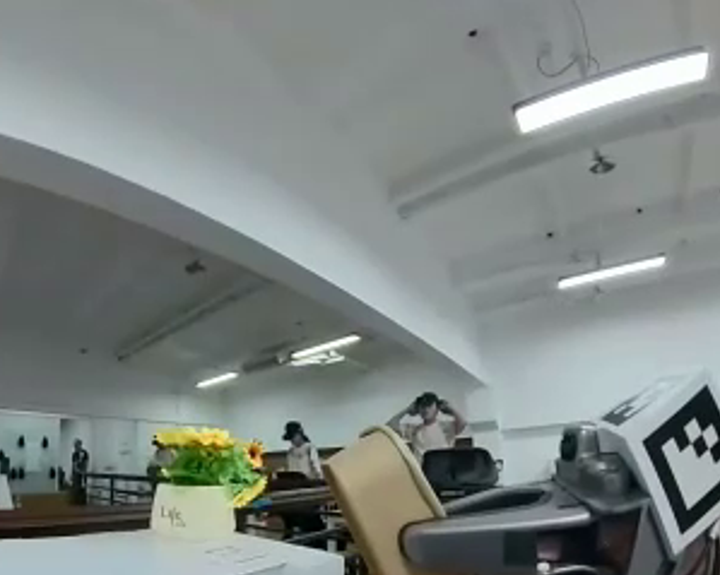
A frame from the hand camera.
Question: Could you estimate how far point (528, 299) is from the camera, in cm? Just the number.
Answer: 529.5

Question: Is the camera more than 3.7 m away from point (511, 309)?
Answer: yes

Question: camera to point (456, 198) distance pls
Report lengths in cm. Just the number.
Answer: 351.9

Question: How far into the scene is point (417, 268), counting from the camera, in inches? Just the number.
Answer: 146.0

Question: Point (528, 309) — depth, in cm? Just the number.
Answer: 526.2

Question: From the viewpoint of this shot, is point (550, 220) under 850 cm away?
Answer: yes

